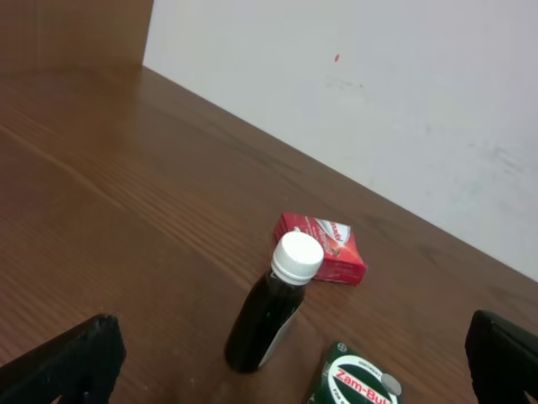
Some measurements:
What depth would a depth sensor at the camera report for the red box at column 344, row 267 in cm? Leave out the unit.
37.6
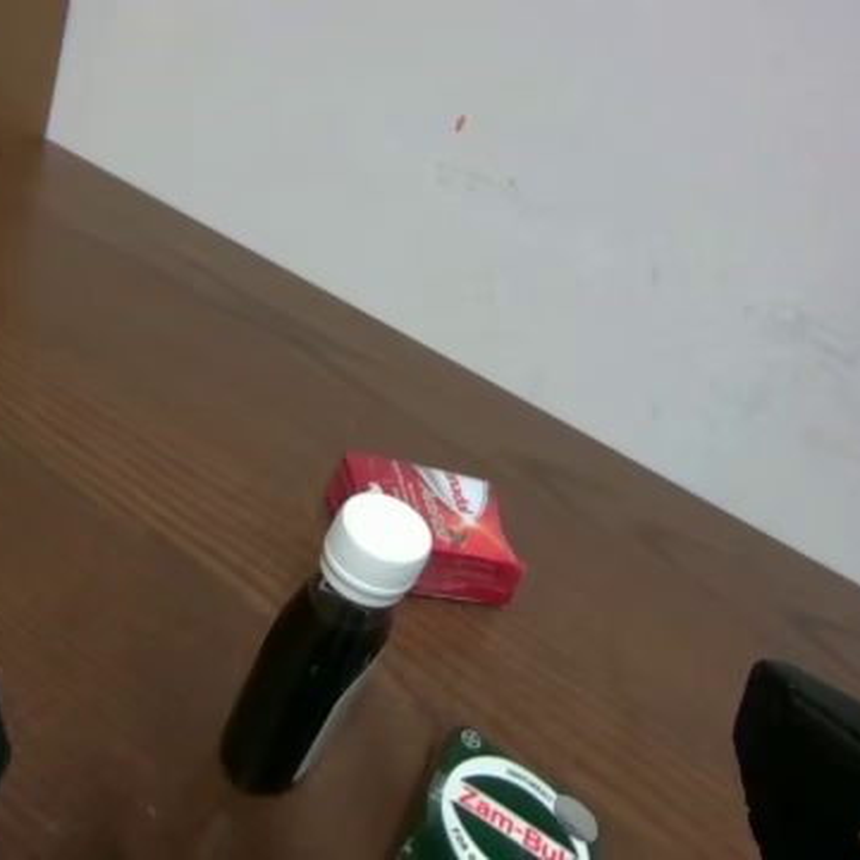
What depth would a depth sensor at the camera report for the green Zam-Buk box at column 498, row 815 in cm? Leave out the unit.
26.3
